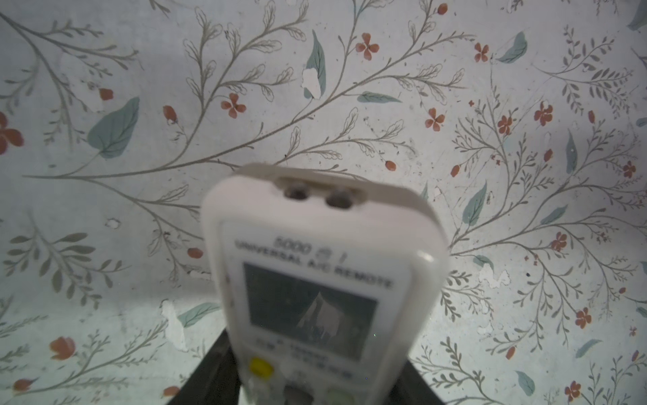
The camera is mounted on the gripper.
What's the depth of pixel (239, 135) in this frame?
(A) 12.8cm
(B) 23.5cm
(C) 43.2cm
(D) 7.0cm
A
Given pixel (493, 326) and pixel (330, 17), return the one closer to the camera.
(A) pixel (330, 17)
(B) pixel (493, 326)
A
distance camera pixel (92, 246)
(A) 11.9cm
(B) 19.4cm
A
